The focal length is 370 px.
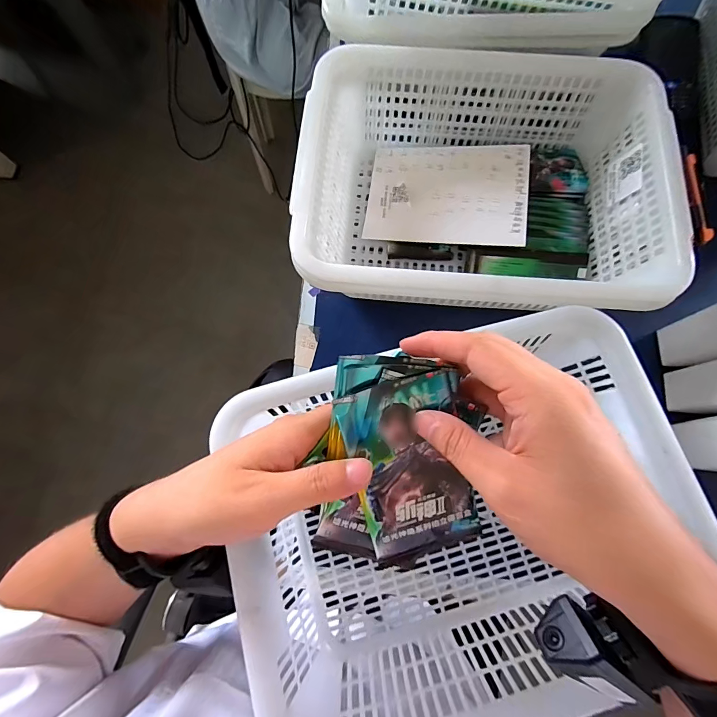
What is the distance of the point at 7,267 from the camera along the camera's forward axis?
1499 mm

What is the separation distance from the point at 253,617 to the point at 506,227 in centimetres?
43.0

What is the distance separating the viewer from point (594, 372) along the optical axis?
324 millimetres

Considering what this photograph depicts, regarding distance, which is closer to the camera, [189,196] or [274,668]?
[274,668]

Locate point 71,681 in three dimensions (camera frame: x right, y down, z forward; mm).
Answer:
(-212, 238, 269)

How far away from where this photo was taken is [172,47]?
919 mm

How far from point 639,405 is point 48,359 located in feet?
5.24

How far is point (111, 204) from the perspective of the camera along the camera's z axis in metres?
1.68

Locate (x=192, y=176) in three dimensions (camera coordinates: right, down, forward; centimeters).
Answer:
(-56.6, -61.9, 124.5)

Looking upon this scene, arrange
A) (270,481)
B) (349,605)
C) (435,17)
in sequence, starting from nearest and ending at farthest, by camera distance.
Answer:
1. (270,481)
2. (349,605)
3. (435,17)

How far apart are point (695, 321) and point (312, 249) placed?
1.269ft

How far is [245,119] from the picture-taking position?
3.542ft

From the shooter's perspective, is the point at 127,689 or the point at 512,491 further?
the point at 127,689

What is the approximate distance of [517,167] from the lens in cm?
41.9

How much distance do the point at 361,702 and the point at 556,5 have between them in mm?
666

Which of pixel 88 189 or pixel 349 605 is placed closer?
pixel 349 605

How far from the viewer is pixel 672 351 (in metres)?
0.39

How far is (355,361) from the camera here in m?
0.22

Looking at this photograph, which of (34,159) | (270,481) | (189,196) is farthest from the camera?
(34,159)

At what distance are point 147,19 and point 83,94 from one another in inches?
15.53

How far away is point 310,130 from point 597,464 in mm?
359

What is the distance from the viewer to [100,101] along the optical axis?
1.49 m

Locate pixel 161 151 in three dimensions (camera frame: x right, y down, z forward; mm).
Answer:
(-920, -966, 1710)
